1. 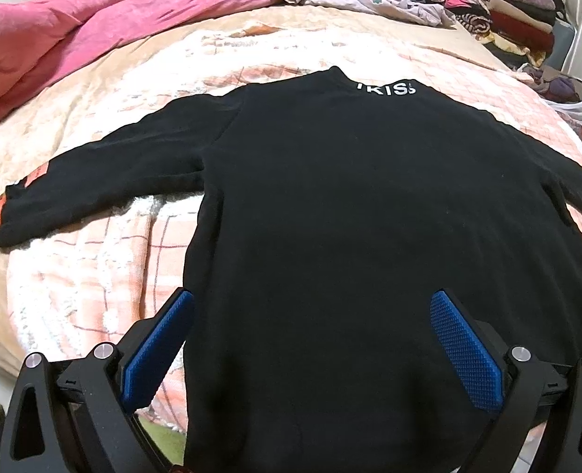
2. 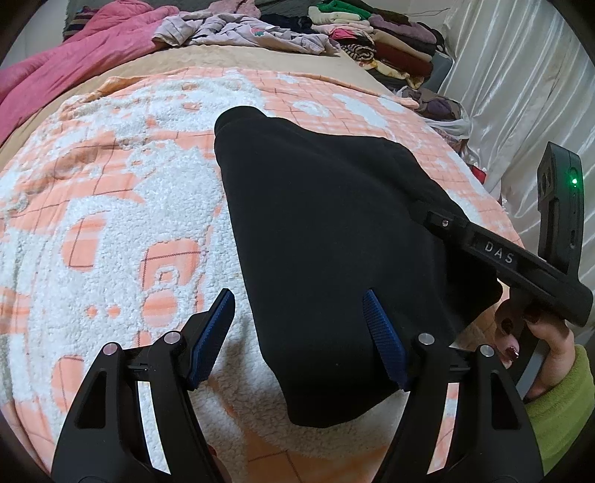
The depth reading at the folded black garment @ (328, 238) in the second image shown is 5.5 inches.
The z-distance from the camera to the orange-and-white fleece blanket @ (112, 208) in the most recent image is 6.0 inches.
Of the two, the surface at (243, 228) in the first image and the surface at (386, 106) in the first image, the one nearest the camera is the surface at (243, 228) in the first image.
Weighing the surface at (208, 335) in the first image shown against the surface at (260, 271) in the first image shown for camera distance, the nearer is the surface at (208, 335) in the first image shown.
